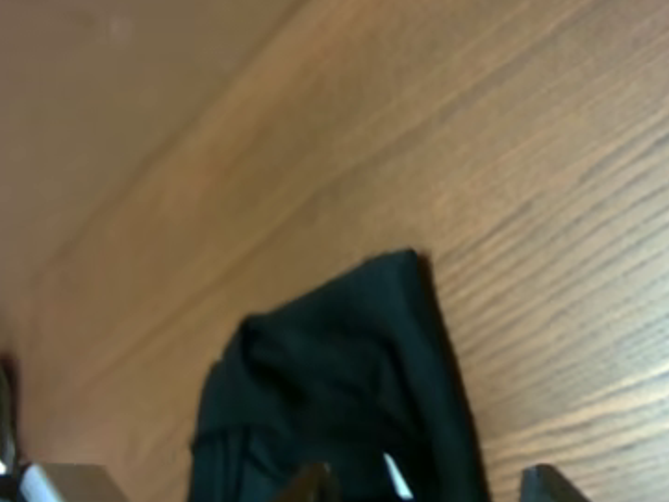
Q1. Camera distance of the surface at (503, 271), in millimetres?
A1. It's 358 millimetres away.

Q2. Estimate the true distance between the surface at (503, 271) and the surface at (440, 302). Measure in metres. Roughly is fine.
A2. Roughly 0.05 metres in a straight line.

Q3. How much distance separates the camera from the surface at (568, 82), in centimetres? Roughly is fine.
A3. 34 centimetres from the camera.

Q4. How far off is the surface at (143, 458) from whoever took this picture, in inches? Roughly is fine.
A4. Estimated at 23 inches.

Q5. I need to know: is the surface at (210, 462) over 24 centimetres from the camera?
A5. Yes

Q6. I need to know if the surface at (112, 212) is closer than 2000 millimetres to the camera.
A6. Yes

